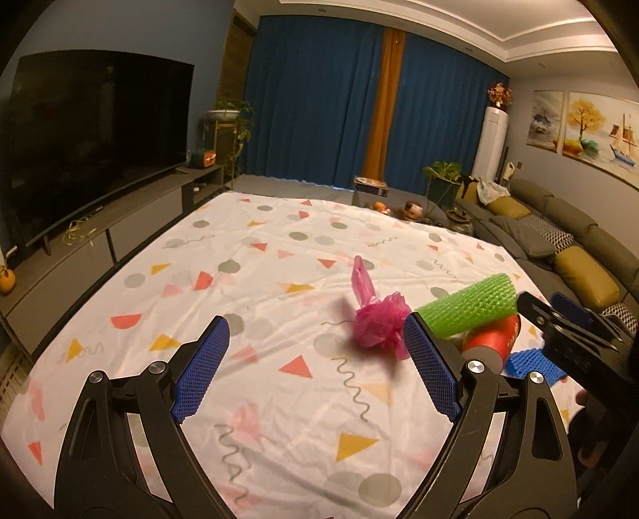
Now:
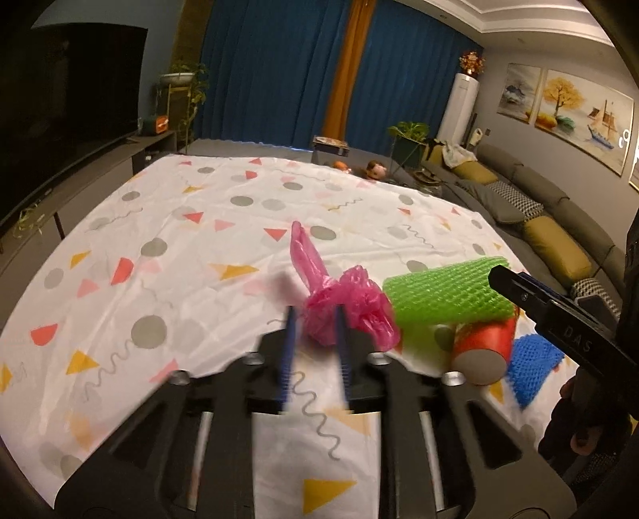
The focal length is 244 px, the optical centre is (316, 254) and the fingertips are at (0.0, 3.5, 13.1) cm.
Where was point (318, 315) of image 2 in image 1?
[363, 322]
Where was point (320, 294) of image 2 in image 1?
[367, 308]
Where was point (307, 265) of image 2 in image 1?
[362, 288]
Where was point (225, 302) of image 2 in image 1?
[289, 308]
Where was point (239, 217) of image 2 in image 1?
[297, 249]
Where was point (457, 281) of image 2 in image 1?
[469, 297]
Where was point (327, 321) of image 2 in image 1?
[368, 326]
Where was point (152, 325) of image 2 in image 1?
[233, 320]
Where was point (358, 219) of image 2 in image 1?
[393, 254]
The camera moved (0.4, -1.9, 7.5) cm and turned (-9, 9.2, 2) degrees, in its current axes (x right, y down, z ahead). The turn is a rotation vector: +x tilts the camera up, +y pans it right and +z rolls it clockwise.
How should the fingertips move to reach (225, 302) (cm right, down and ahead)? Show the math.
In image 1: (289, 308)
Lens distortion: small
Corrected for the turn = (289, 308) rotated by (9, -9.2, -2) degrees = (251, 271)
Parallax in y = 271 − 302 = -31 px
Pixels from centre = 271 − 254 = 17 px
Depth = (focal length × move down − pixels from centre × move ahead) / parallax = (244 × (-1.9) − 17 × 7.5) / (-31) = (-463.6 − 127.5) / (-31) = -591.1 / (-31) = 19.1 cm
Right of the camera ≈ -7.7 cm
Down from the camera ≈ 4.0 cm
Offset = (right, down, depth) − fingertips = (-7.7, 4.0, 19.1) − (0.0, 3.5, 13.1) = (-7.7, 0.5, 6.0) cm
Is that point where the fingertips would close? no
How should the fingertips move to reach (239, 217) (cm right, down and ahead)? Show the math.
In image 1: (297, 249)
Lens distortion: too large to triangulate
Depth ≈ 28.8 cm
Right of the camera ≈ -9.6 cm
Down from the camera ≈ -4.6 cm
Offset = (right, down, depth) − fingertips = (-9.6, -4.6, 28.8) − (0.0, 3.5, 13.1) = (-9.6, -8.1, 15.7) cm
Is that point where the fingertips would close? no
